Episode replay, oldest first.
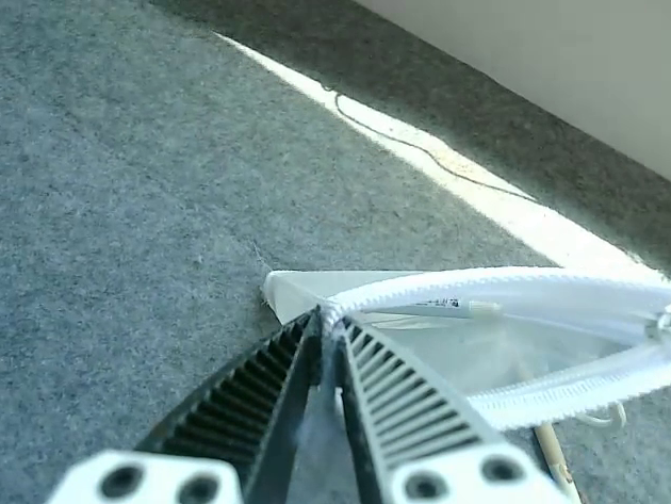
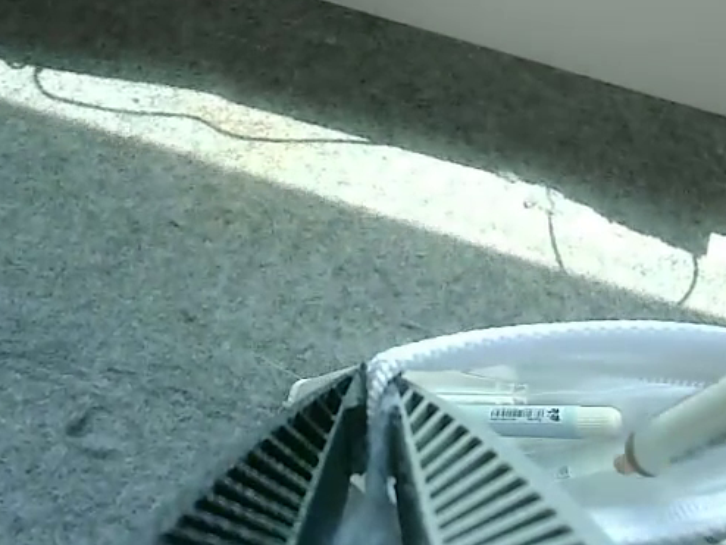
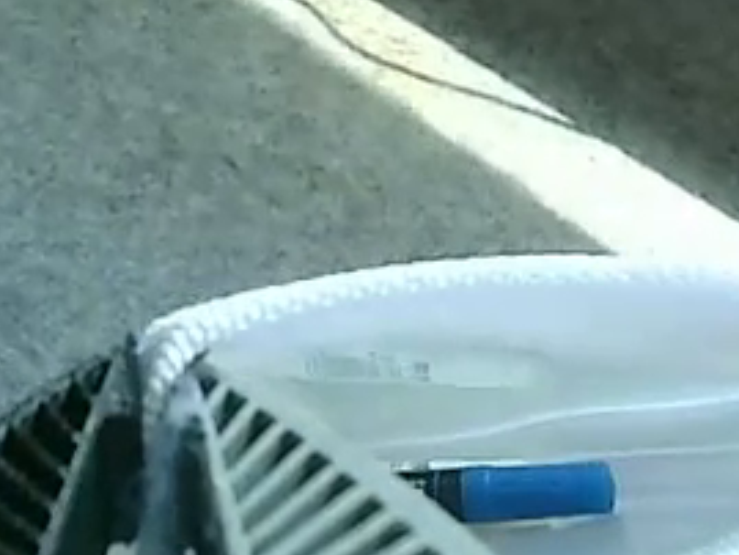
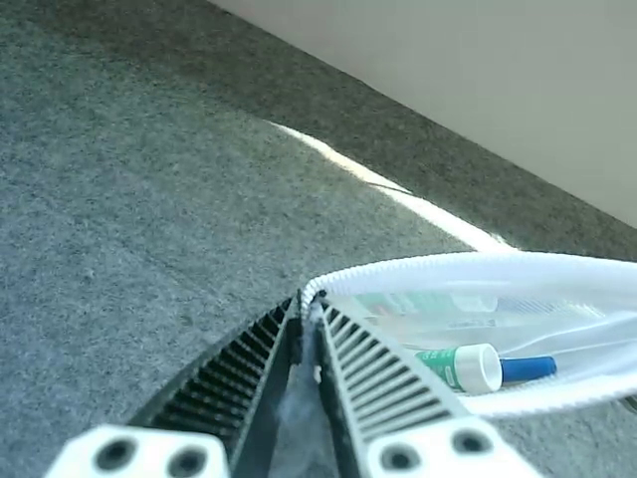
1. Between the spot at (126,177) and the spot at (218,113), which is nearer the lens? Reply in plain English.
The spot at (218,113) and the spot at (126,177) differ in depth, and the closer of them is the spot at (126,177).
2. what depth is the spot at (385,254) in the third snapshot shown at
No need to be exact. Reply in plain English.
Seen from the camera, the spot at (385,254) in the third snapshot shown lies at a depth of 15 in.
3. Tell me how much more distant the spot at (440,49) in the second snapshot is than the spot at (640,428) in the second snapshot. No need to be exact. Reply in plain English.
The depth of the spot at (440,49) in the second snapshot exceeds that of the spot at (640,428) in the second snapshot by 13 in.
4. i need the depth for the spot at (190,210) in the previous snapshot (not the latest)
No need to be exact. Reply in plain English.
The spot at (190,210) in the previous snapshot (not the latest) has a depth from the camera of 15 in.
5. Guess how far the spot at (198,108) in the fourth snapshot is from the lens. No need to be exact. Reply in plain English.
The z-distance from the camera to the spot at (198,108) in the fourth snapshot is 16 in.
